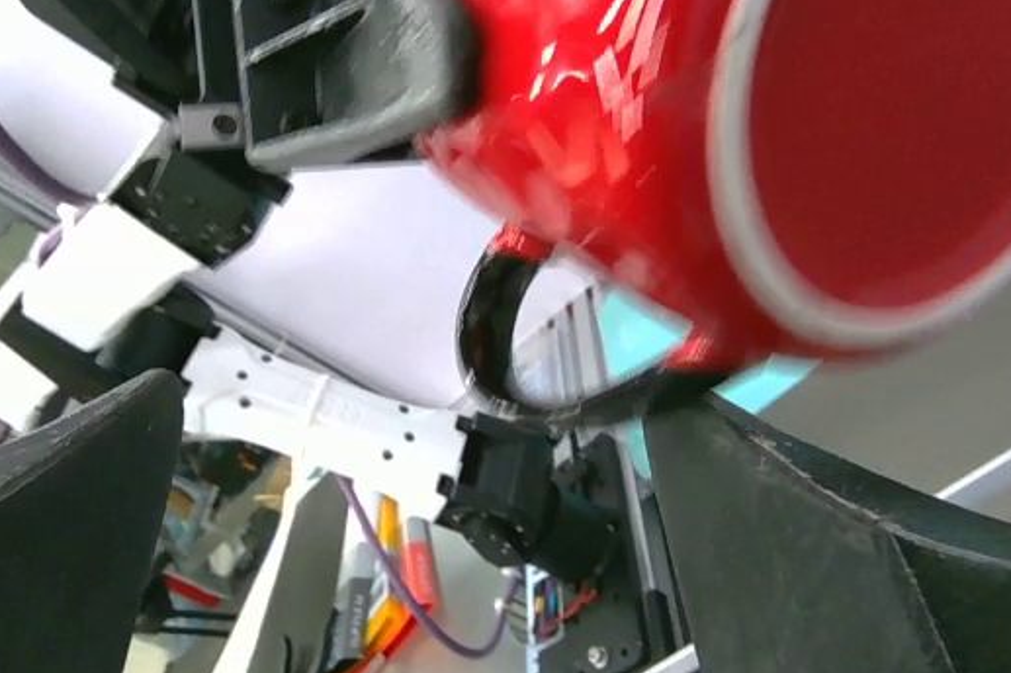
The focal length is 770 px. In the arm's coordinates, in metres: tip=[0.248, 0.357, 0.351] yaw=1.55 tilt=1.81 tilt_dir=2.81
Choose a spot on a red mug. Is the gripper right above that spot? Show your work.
Red mug: at (687, 61)
Going straight down, the gripper lands: below the image
Error right in the image ≈ 0.073 m
Error up in the image ≈ -0.048 m, ignoring height (the point only appears above the landing spot because of the viewpoint)
Image right, in the arm's axes = (cos(yaw), sin(yaw)) = (cos(1.55), sin(1.55)) = (0.021, 1.000)
Image up, in the arm's axes = (-sin(yaw), cos(yaw)) = (-1.000, 0.021)
Move = error right × image right + error up × image up = 0.073 × (0.021, 1.000) + (-0.048) × (-1.000, 0.021) = (0.050, 0.072) m
Target = tip + move = (0.248, 0.357) + (0.050, 0.072) = (0.298, 0.429) m
Length of the move = √(0.050² + 0.072²) = 0.088 m
Lined up (within 0.02 m)? 0.088 ≥ 0.02, so no
